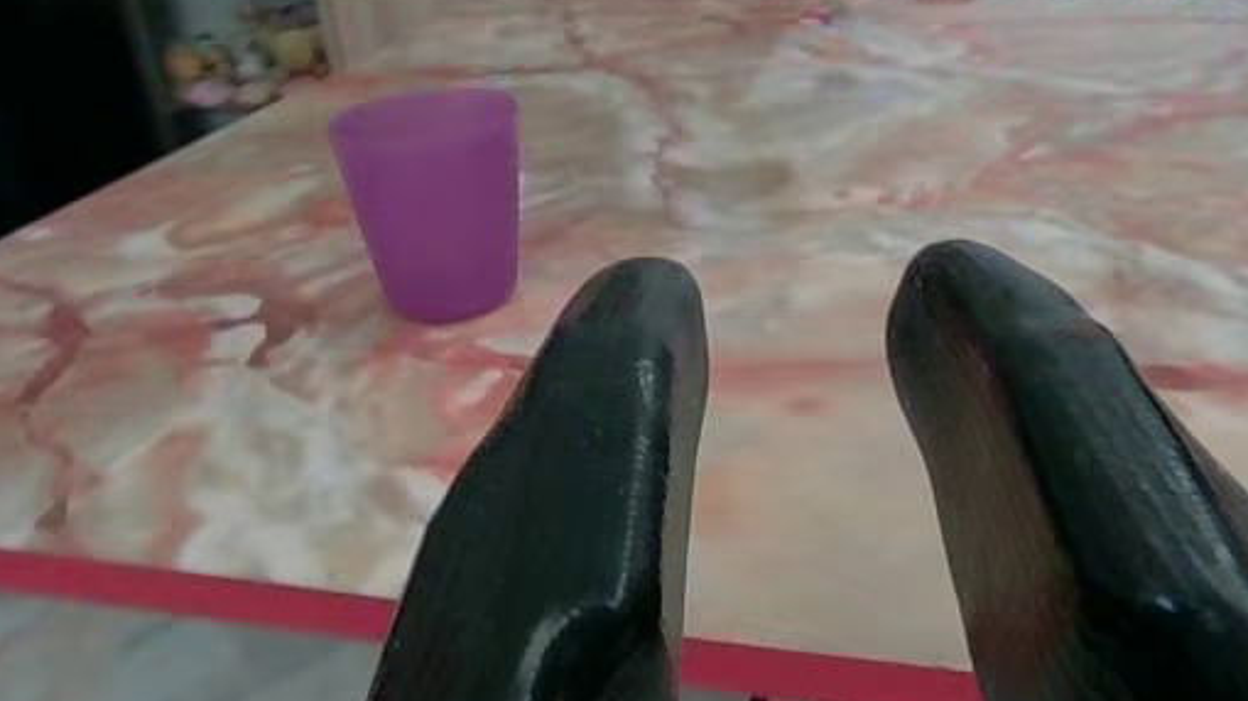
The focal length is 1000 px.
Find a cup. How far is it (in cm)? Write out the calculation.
Position in the image: (457, 256)
Opposite edges: (357, 210), (519, 202)
Size in pixels = sqrt((519 - 357)**2 + (210 - 202)**2) = 162 px
True size ~ 5.7 cm
Depth = focal length * true size / size in pixels = 1000 * 5.7 / 162 = 35.2 cm
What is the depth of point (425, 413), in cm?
32.3
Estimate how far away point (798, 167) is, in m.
0.517
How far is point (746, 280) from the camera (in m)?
0.399
